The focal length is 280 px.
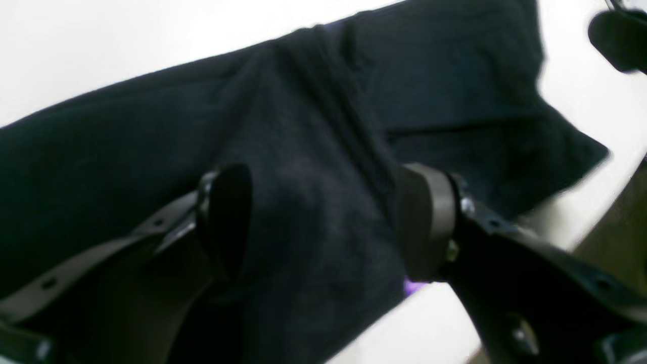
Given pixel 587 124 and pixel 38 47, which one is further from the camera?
pixel 587 124

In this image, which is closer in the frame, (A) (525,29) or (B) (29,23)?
(B) (29,23)

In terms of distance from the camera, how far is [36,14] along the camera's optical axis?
12.5 cm

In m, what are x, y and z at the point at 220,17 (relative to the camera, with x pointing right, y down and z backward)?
(-0.064, -0.099, -0.162)

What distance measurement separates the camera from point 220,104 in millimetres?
161

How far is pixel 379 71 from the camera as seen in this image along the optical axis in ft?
0.658

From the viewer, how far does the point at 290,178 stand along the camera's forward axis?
16.8 cm

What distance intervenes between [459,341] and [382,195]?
12.1 centimetres

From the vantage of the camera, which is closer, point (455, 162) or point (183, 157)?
point (183, 157)

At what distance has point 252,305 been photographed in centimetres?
15.7

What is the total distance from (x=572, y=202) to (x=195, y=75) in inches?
13.67

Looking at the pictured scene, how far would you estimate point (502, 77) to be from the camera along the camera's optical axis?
9.27 inches

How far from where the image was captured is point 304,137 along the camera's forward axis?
17.6cm

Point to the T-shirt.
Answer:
(151, 127)

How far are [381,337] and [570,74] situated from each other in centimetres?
32.5

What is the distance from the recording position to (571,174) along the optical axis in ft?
0.823

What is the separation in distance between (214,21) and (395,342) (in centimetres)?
22.9

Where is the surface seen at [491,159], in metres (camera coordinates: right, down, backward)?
(0.134, -0.021, -0.226)
